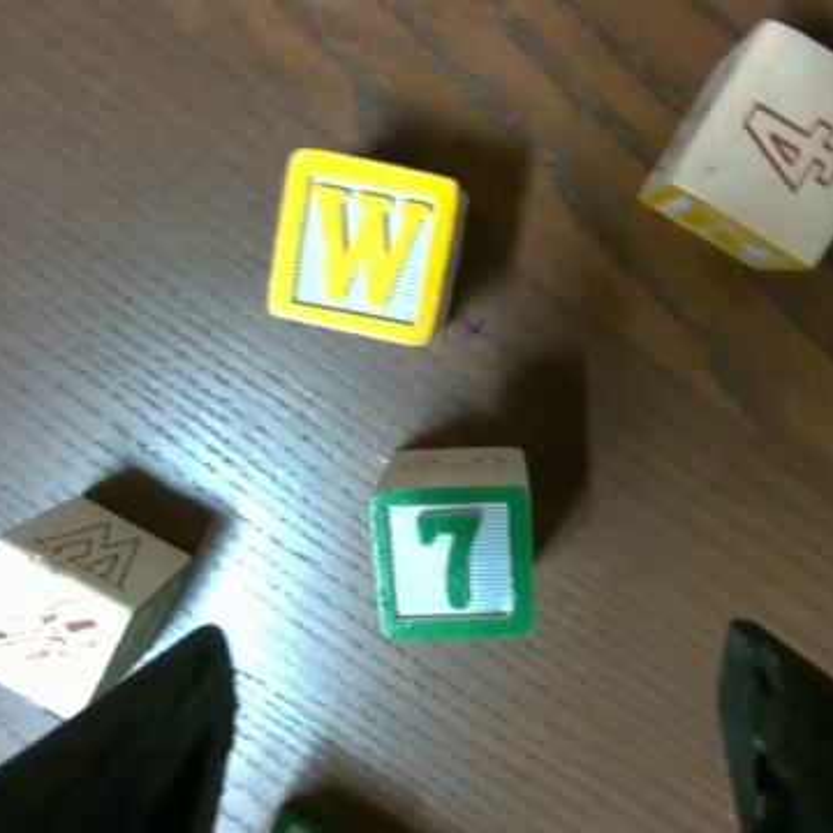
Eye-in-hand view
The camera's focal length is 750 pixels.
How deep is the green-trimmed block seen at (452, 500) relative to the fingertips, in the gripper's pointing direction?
For the fingertips to be even with the green-trimmed block seen at (452, 500), the arm must advance 4.3cm.
